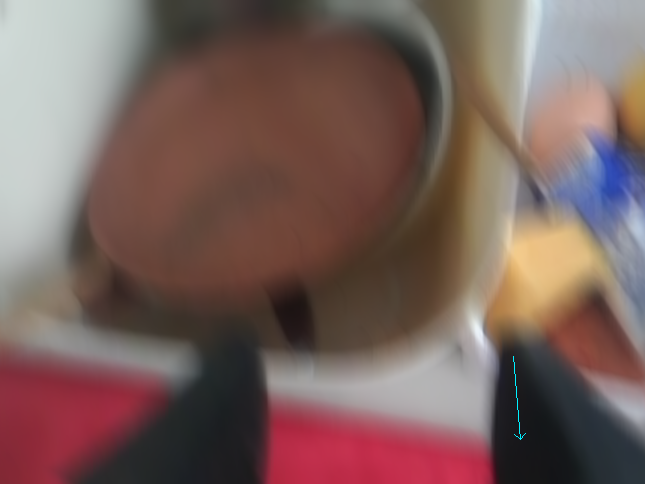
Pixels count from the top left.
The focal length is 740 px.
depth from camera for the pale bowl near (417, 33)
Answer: 305 millimeters.
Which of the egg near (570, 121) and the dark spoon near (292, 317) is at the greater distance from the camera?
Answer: I think the egg.
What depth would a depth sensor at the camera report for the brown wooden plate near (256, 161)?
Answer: The brown wooden plate near (256, 161) sits about 319 millimeters away.
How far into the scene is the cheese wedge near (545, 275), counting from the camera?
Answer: Somewhere near 302 millimeters.
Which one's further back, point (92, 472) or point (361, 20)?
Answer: Point (361, 20) is farther.
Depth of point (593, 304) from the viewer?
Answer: Somewhere near 339 millimeters.
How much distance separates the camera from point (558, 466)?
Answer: 94 millimeters, roughly.
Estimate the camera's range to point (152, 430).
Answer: Maybe 90 millimeters.
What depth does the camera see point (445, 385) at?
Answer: About 361 millimeters.
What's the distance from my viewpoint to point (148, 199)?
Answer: 320 millimeters from the camera.
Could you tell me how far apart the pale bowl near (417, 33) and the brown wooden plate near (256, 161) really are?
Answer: Approximately 88 millimeters.
